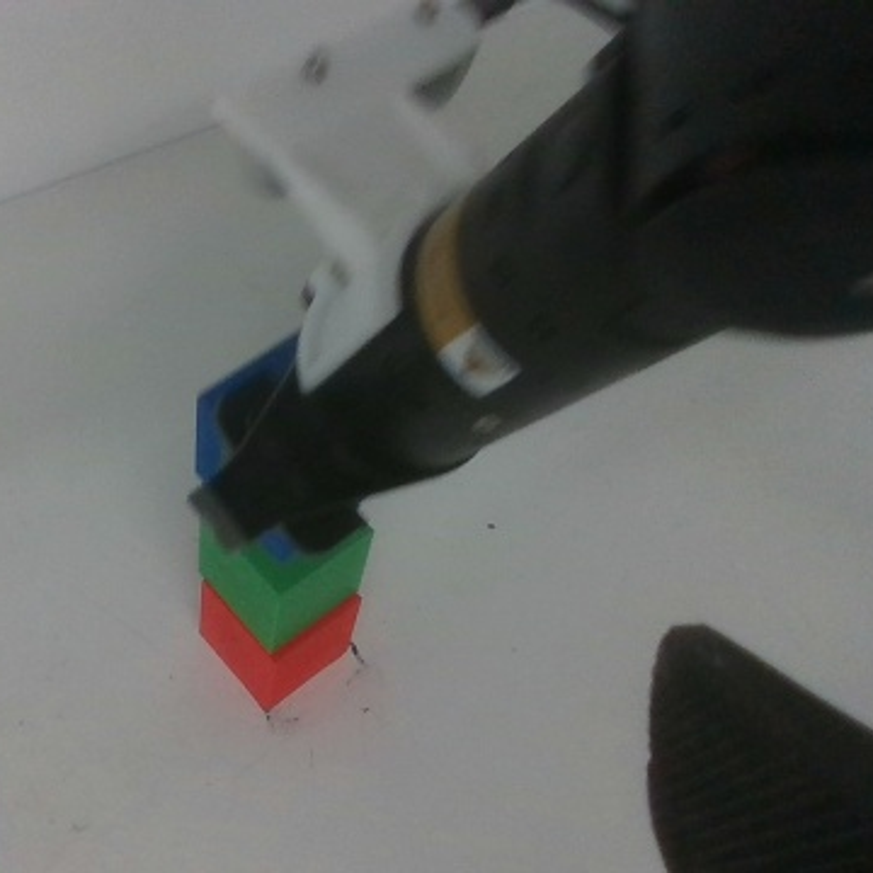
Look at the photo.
Find the left/right offset of the green cube relative to the tips of the gripper. Tell me briefly.
Approximately 3 millimeters left.
How far to go forward till I'm level with the green cube? Tell me briefly.
Estimated 265 millimeters.
